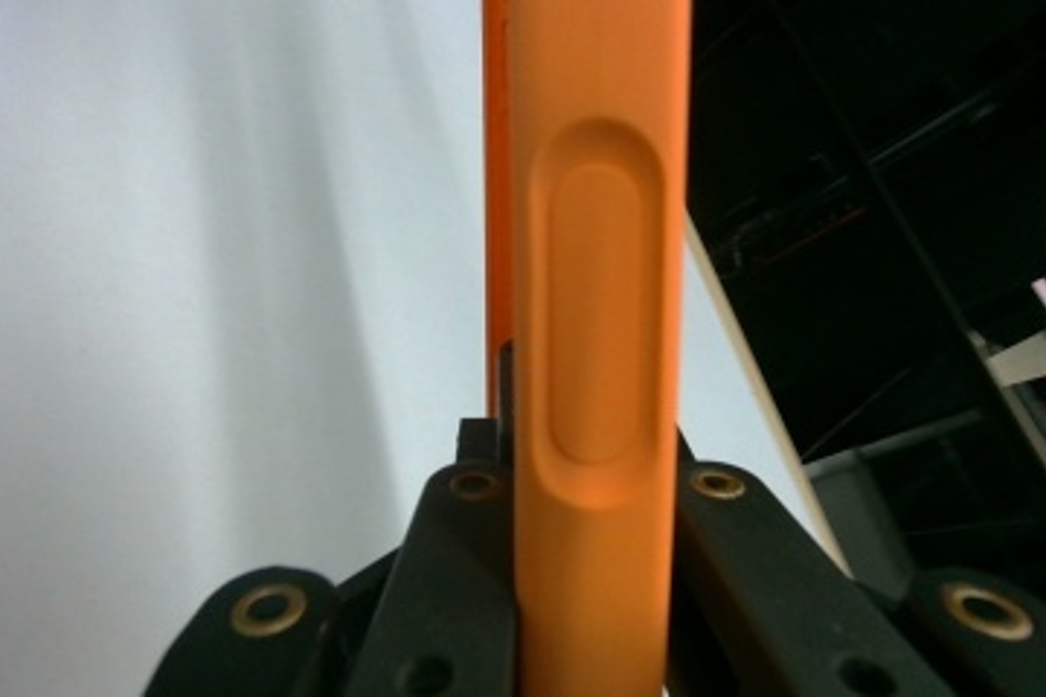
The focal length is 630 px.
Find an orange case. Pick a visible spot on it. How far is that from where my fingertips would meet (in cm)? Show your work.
Where the fingertips would meet: at (557, 384), depth ≈ 11.2 cm
Orange case: at (597, 50), depth ≈ 4.3 cm
Ahead = object depth − fingertip depth = 4.3 − 11.2 = -6.9 cm
Right of the fingertips ≈ -0.3 cm
Down from the fingertips ≈ -2.7 cm
Straight-line distance = √(ahead² + right² + down²) = √((-6.9)² + (-0.3)² + (-2.7)²) = 7.4 cm
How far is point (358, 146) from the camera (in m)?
0.258
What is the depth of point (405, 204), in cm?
26.2
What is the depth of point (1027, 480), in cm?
88.5
